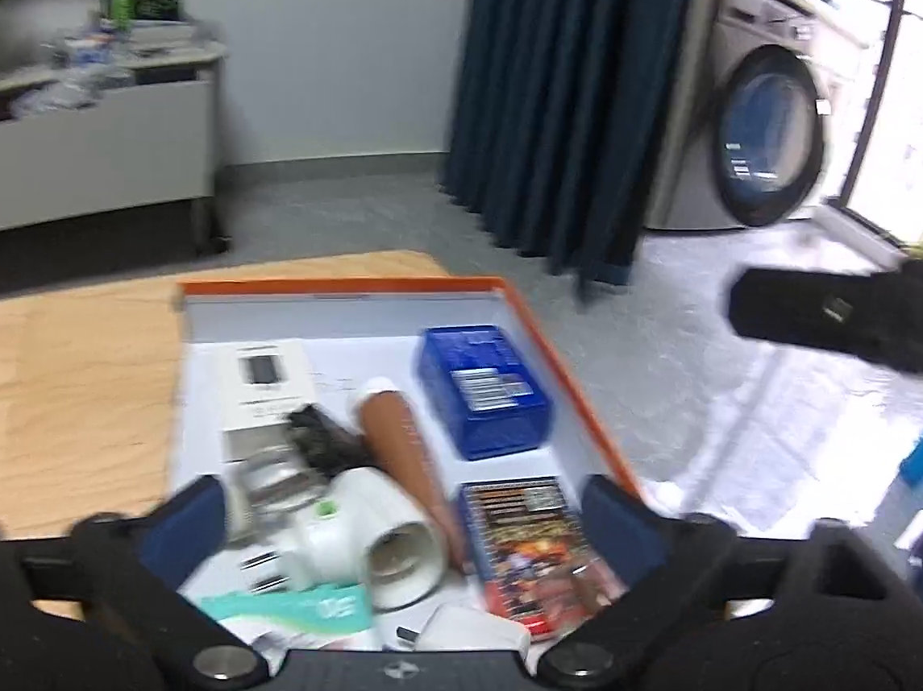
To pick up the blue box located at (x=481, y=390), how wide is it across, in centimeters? Something like 6.2 centimeters.
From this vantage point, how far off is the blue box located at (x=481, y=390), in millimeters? Depth: 344 millimeters.
